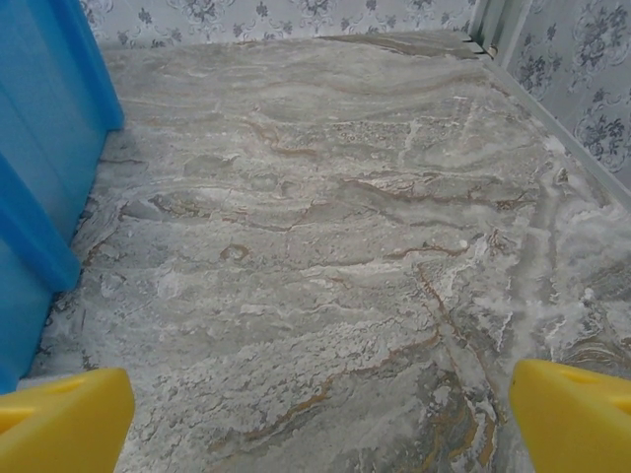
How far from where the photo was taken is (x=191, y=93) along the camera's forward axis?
1.016 feet

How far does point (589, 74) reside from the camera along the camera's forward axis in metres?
0.335

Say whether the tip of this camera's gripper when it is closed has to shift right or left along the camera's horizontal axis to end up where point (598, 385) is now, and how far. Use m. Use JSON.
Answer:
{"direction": "right", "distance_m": 0.054}

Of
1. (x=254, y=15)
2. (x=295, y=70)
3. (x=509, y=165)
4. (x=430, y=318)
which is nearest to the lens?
(x=430, y=318)

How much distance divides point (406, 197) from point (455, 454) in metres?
0.139

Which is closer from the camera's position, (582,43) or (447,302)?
(447,302)

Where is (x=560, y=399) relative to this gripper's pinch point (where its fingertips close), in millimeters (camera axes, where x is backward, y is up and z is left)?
(17, 3, -48)

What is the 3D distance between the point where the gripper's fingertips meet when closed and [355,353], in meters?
0.078

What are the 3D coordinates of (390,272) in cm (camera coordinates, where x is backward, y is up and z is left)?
(-19.7, -1.8, -3.8)

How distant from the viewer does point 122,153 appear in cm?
25.8

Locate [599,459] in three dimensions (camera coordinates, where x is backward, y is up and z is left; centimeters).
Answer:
(-6.7, -3.9, -4.9)

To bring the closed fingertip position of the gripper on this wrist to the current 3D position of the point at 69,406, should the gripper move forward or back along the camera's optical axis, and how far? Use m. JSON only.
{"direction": "back", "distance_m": 0.021}

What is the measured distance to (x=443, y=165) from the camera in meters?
0.254

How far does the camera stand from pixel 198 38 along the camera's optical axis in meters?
0.396

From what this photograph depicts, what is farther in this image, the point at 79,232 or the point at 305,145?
the point at 305,145

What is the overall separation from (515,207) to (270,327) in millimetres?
161

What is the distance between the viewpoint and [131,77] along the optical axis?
326 mm

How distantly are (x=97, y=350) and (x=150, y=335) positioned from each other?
0.023 m

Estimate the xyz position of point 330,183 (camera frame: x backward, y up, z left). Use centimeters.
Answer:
(-24.0, 3.3, -0.9)

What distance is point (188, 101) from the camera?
0.990ft

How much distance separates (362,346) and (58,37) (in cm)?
22.7

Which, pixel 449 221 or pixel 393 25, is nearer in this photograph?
pixel 449 221

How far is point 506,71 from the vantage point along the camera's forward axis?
0.440m

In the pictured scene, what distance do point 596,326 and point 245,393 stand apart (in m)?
0.163

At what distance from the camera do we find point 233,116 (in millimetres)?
288

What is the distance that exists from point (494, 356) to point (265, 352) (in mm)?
100

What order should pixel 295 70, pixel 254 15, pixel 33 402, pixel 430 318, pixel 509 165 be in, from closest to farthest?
pixel 33 402
pixel 430 318
pixel 509 165
pixel 295 70
pixel 254 15
